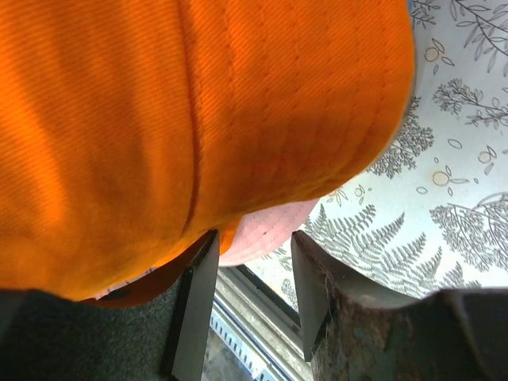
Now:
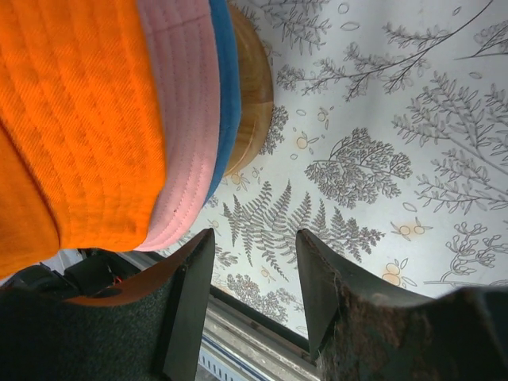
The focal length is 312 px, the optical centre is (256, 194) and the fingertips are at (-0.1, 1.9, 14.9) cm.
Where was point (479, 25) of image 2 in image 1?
out of view
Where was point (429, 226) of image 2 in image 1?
out of view
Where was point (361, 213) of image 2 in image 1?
[493, 280]
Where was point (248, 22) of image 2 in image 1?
[421, 10]
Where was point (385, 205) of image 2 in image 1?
out of view
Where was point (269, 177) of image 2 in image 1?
[377, 201]
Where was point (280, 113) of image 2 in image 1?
[423, 135]
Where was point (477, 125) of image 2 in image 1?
out of view
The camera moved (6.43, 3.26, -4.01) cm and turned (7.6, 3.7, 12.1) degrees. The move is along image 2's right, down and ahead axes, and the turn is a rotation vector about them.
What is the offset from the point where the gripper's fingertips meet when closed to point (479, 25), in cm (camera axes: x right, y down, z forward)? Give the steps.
In image 1: out of view, so can't triangulate
Estimated depth: about 15.3 cm
Right of the camera: about 11.1 cm
Down from the camera: about -8.4 cm
Offset = (right, down, depth) - fingertips = (11.1, -8.4, 15.3) - (-0.1, 1.9, 14.9) = (11.2, -10.3, 0.4) cm
Between the fingers? no
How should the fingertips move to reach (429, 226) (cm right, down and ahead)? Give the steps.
In image 1: out of view, so can't triangulate
Estimated depth: about 20.1 cm
Right of the camera = (x - centre x) * depth / focal length = (429 - 256) * 20.1 / 312 = 11.1 cm
Down from the camera = (y - centre y) * depth / focal length = (226 - 194) * 20.1 / 312 = 2.1 cm
Offset = (right, down, depth) - fingertips = (11.1, 2.1, 20.1) - (-0.1, 1.9, 14.9) = (11.2, 0.2, 5.2) cm
Between the fingers? no
